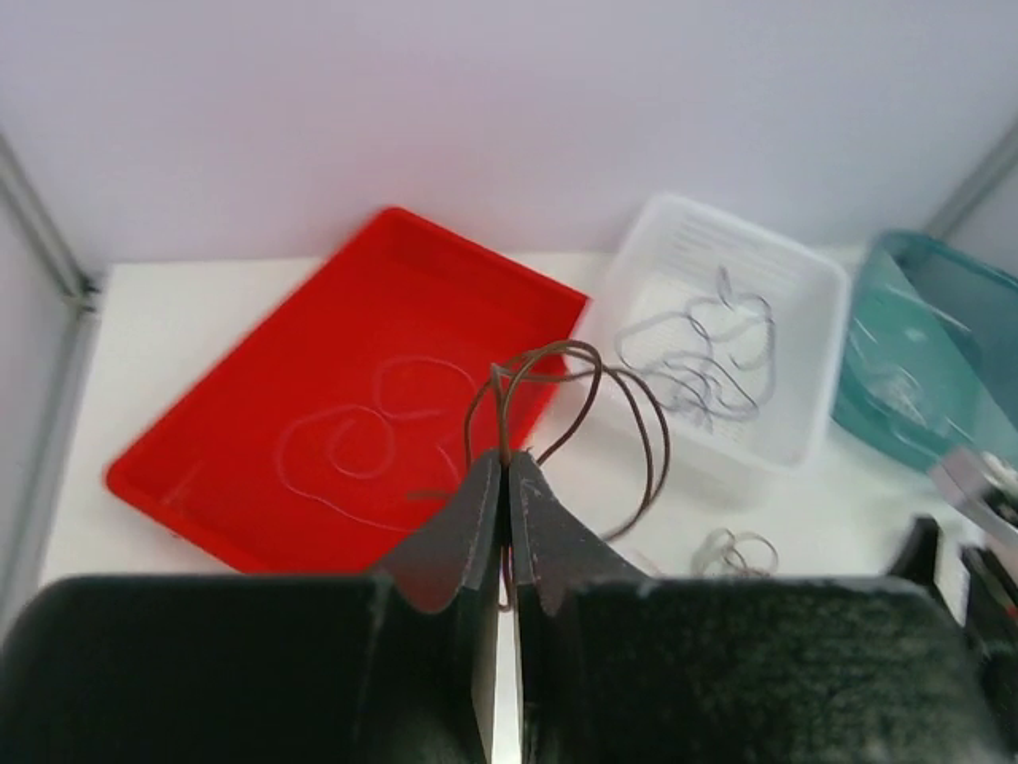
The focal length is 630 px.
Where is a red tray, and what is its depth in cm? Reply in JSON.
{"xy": [283, 465], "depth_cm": 61.5}
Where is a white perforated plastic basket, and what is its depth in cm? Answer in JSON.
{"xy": [748, 397], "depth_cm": 74.8}
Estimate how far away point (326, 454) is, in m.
0.629
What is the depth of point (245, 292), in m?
0.736
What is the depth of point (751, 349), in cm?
79.0
